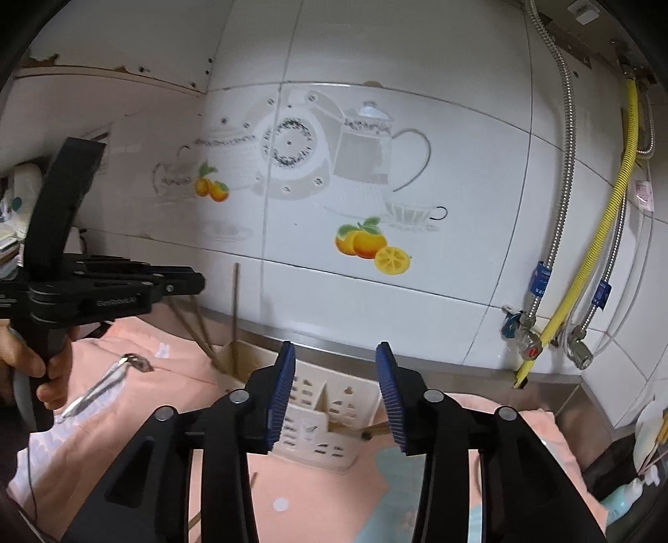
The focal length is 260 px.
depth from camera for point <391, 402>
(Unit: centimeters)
9.0cm.
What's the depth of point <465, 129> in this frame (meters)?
0.235m.
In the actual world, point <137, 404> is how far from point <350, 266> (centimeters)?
41.0cm.
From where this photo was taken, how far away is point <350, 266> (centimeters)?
33.2cm.
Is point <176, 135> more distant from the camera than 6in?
Yes.
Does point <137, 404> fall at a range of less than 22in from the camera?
Yes.
